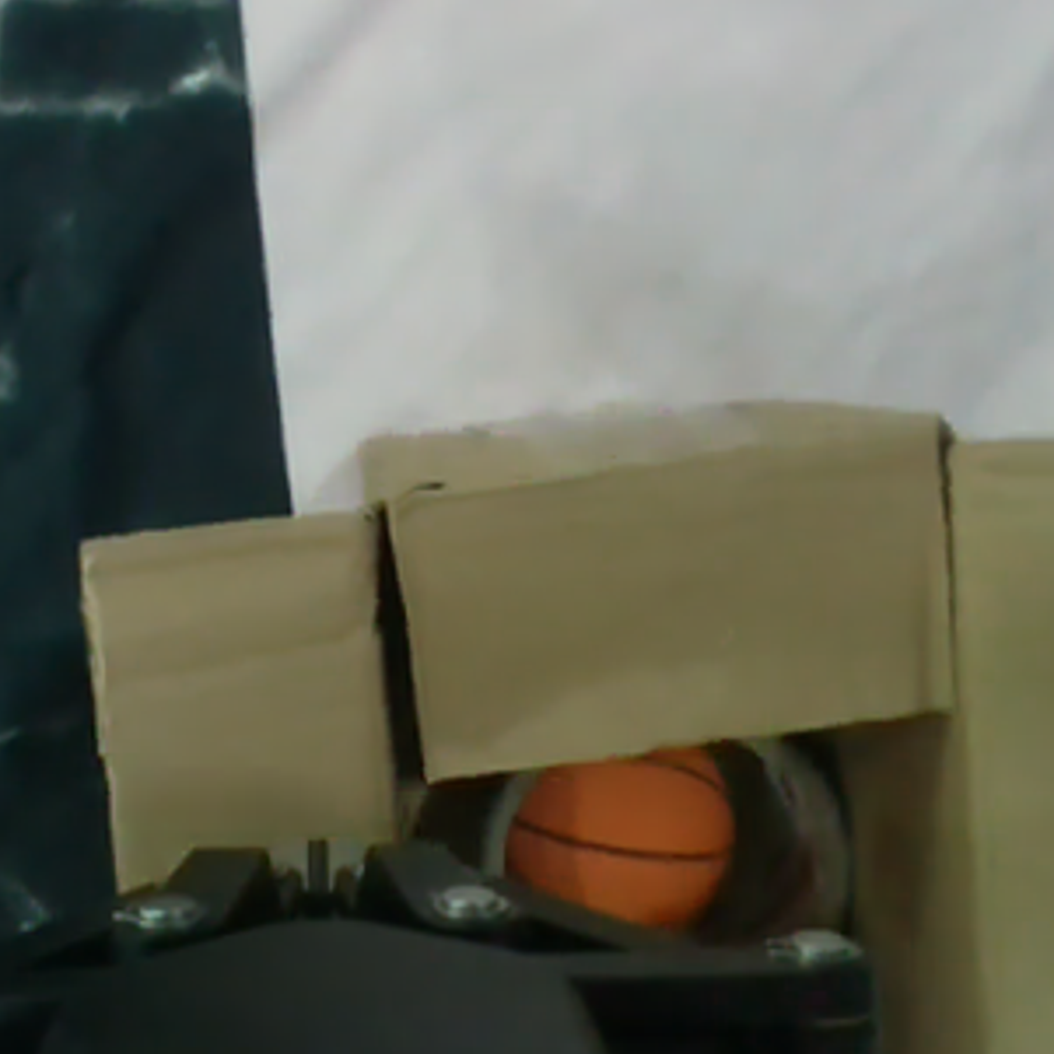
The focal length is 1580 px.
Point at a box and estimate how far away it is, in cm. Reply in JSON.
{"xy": [1010, 614], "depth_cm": 29.3}
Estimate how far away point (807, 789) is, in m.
0.381
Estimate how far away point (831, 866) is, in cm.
37.8
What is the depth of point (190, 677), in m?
0.278
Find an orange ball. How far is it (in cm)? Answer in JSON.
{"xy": [621, 835], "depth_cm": 38.1}
